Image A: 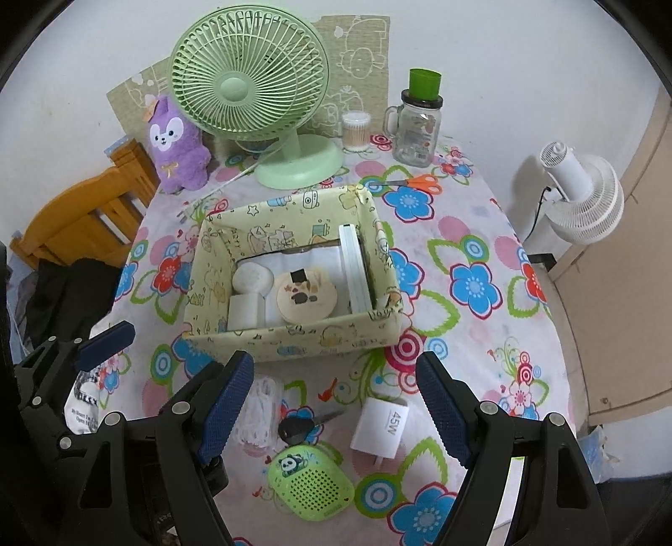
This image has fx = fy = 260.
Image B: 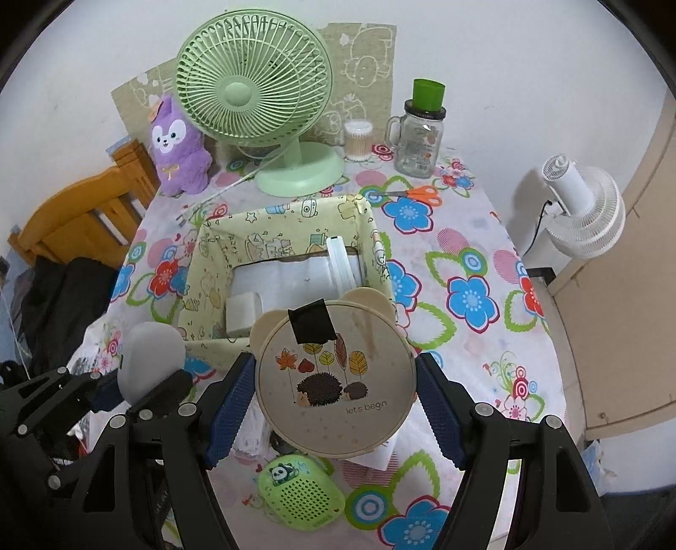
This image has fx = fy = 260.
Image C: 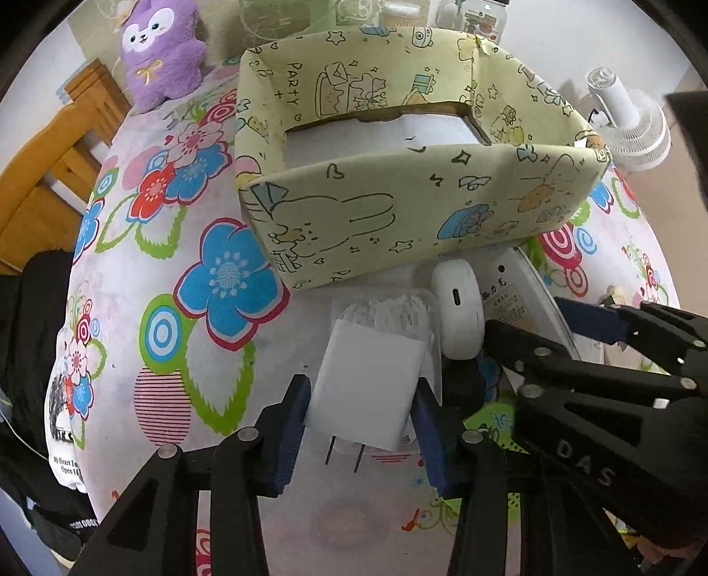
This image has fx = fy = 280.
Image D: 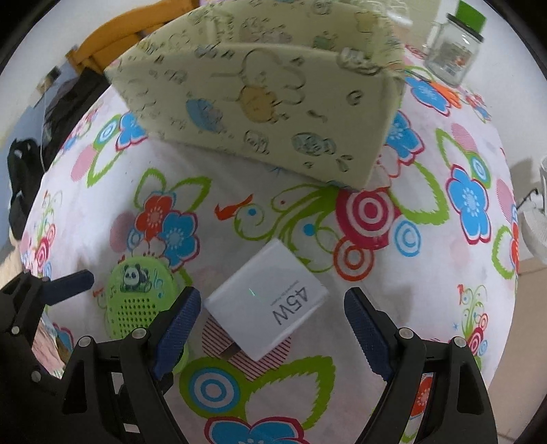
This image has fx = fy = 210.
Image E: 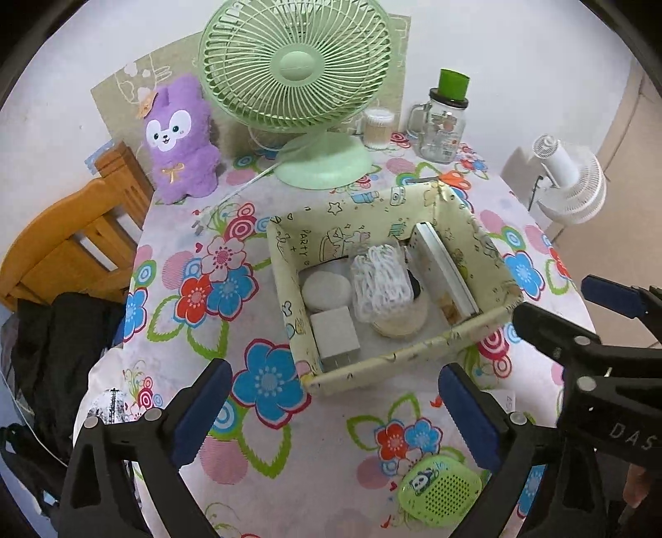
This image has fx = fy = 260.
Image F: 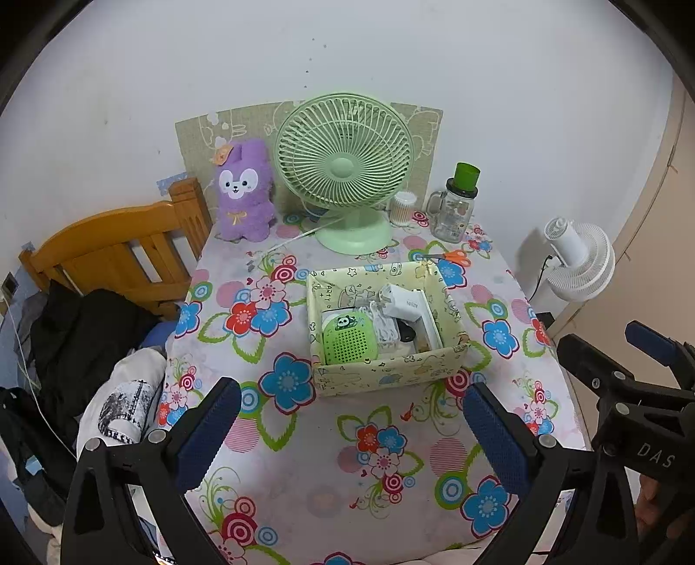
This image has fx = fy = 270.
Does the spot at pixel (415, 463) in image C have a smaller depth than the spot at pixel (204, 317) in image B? yes
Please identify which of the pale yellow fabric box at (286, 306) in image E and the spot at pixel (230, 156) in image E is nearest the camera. the pale yellow fabric box at (286, 306) in image E
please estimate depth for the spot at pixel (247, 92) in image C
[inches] 4.1 inches
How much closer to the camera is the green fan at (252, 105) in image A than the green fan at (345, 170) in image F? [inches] 4.3 inches
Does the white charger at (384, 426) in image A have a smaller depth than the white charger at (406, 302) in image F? yes
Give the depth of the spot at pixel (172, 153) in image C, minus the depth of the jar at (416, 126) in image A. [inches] -5.2 inches
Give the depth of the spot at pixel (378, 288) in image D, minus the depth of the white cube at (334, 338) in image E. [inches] -4.2 inches
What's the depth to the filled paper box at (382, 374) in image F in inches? 12.4 inches
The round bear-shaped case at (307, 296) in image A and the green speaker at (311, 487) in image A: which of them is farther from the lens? the round bear-shaped case
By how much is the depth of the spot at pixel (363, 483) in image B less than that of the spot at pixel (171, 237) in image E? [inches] 5.2 inches
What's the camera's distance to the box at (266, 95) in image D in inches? 3.3 inches
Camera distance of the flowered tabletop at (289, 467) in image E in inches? 8.0 inches
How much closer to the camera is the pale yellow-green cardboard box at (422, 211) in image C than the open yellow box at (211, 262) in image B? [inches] 6.5 inches
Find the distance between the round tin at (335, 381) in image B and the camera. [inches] 4.3 inches
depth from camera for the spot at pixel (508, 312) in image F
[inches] 18.6 inches
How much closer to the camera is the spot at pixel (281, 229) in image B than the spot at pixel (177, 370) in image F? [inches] 2.8 inches
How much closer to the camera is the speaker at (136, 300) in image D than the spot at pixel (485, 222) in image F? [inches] 23.8 inches
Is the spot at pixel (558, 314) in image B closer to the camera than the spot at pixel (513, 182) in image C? no
